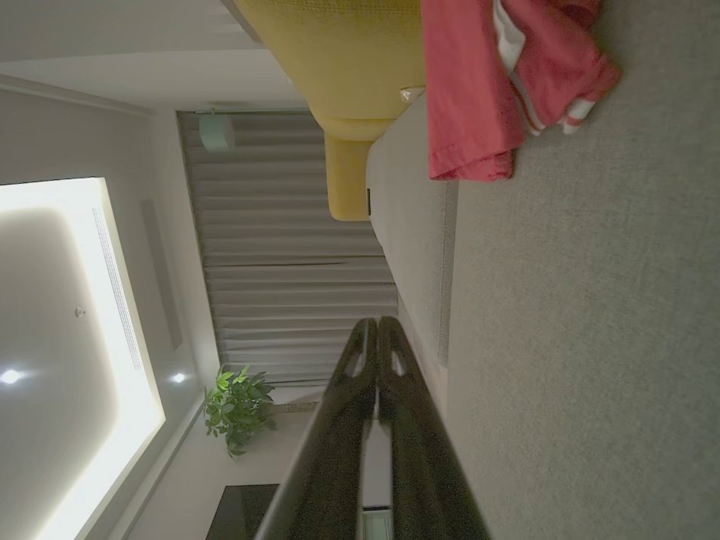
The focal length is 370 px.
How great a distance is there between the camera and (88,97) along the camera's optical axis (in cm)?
267.7

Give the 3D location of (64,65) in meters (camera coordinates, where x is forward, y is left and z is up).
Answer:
(1.858, 1.439, 0.994)

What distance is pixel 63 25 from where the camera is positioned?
1680 mm

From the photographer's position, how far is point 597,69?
152 mm

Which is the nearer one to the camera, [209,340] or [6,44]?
[6,44]

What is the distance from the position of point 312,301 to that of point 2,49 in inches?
119.05

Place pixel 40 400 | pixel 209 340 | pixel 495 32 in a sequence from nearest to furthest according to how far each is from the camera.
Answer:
pixel 495 32 < pixel 40 400 < pixel 209 340

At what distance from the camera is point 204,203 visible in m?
3.91

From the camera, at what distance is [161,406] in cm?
334.2

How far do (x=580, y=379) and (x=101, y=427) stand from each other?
3318mm

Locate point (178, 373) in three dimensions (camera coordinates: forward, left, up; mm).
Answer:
(3917, 1935, -1112)

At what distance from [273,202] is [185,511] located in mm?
2866

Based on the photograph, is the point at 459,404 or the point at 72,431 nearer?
the point at 459,404

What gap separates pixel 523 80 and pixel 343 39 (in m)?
0.46

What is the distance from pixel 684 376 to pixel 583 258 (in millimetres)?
68

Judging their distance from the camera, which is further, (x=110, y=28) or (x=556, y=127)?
(x=110, y=28)

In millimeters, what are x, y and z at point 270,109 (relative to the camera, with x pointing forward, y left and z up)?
(3676, 854, 1525)

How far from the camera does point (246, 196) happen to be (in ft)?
12.76

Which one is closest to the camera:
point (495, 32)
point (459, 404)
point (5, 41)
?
point (495, 32)

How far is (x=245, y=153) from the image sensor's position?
3784 millimetres

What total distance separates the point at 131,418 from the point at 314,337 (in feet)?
6.35

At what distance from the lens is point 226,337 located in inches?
167.56

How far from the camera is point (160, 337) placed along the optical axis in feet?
11.88
